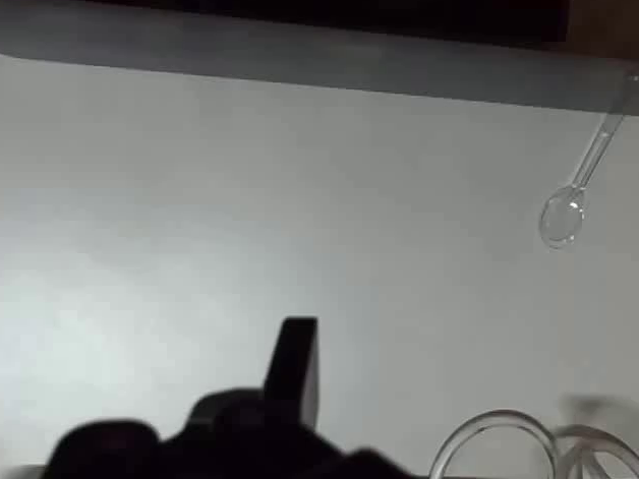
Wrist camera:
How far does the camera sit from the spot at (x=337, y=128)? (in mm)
Roughly 438 millimeters.
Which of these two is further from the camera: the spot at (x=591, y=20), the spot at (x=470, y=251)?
The spot at (x=591, y=20).
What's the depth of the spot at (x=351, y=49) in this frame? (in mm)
Roughly 431 millimeters.
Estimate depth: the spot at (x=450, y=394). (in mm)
Roughly 478 millimeters.
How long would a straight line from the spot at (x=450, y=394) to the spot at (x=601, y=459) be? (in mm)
Roughly 120 millimeters.
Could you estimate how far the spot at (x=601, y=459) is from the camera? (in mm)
Roughly 493 millimeters.
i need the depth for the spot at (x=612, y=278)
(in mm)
Roughly 473 millimeters.
